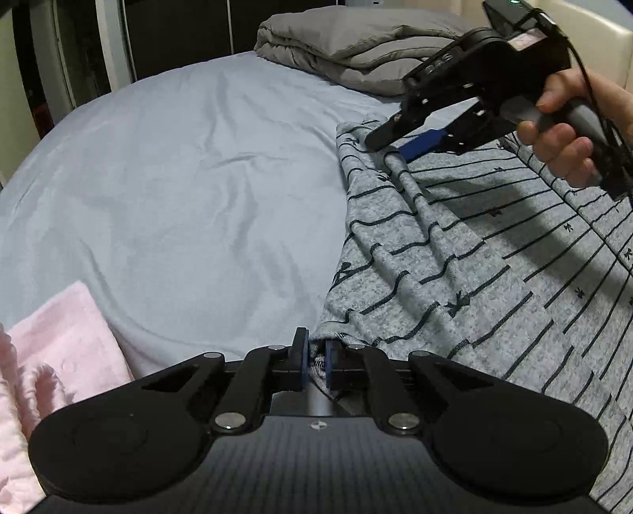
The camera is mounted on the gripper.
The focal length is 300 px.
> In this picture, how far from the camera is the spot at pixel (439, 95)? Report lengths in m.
0.154m.
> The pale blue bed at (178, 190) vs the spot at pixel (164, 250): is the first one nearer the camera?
No.
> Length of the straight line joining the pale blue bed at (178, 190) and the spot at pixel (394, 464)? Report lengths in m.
0.294m.
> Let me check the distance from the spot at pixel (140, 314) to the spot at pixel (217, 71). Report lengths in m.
0.865m.
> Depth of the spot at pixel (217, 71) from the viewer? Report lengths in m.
0.730m.
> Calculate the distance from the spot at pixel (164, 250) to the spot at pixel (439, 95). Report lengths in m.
0.228m.
